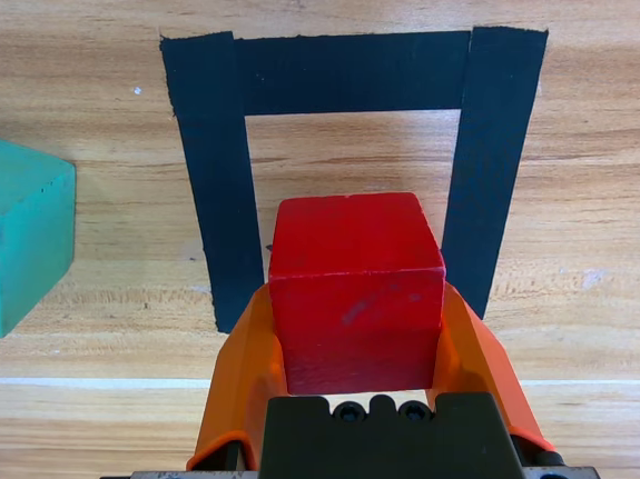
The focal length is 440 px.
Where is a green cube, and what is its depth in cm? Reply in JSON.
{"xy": [15, 247], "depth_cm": 11.4}
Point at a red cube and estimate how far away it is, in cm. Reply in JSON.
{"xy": [354, 289], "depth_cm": 9.9}
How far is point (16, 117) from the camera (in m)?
0.129
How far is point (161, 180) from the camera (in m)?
0.139
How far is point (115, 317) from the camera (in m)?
0.170
